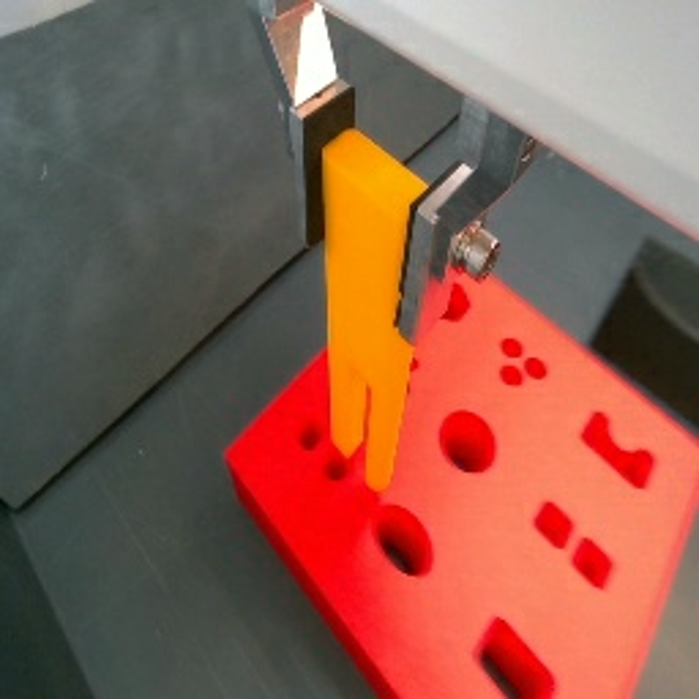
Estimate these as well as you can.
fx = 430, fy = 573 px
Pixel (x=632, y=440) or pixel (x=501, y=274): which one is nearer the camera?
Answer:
Pixel (x=632, y=440)
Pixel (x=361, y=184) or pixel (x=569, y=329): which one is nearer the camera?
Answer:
Pixel (x=361, y=184)
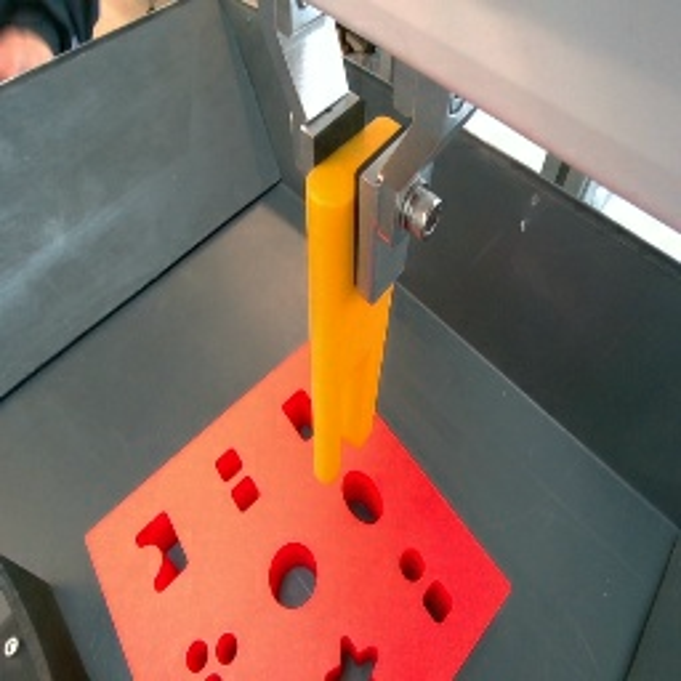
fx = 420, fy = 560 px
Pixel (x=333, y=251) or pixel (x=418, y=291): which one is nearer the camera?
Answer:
Pixel (x=333, y=251)
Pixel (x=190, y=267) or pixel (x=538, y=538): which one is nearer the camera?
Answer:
Pixel (x=538, y=538)
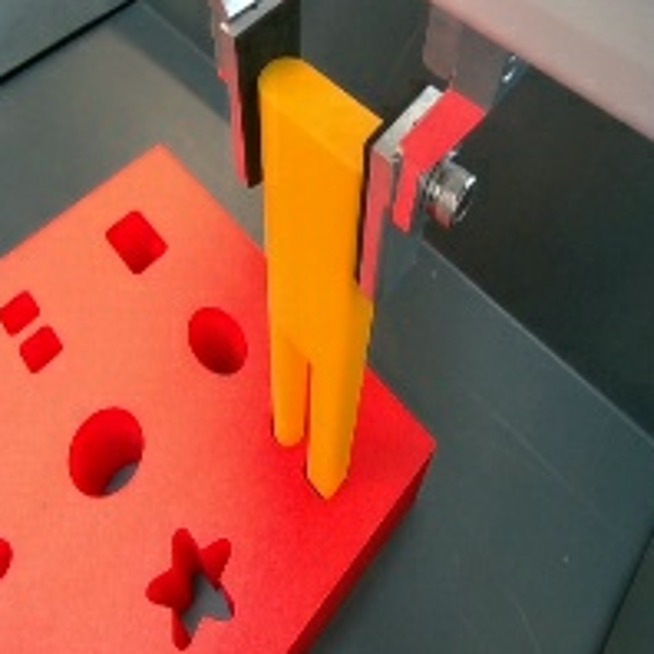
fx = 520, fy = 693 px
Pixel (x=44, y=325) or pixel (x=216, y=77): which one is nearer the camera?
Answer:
Pixel (x=44, y=325)
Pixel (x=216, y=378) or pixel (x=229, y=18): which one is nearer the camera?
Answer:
Pixel (x=229, y=18)
